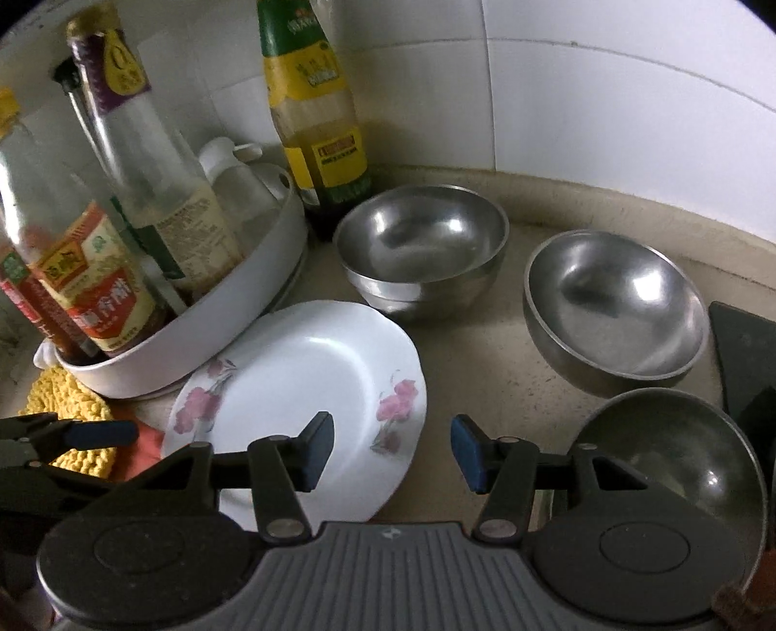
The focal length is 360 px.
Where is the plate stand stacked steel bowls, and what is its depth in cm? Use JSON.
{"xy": [422, 248], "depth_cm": 24.7}
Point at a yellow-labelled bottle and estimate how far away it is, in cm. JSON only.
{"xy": [315, 122], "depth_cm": 24.0}
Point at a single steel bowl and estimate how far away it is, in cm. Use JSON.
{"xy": [616, 306], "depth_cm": 19.1}
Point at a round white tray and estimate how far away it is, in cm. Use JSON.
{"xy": [218, 311], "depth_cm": 22.7}
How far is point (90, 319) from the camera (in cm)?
17.1
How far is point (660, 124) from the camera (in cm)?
18.5
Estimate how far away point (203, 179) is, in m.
0.192
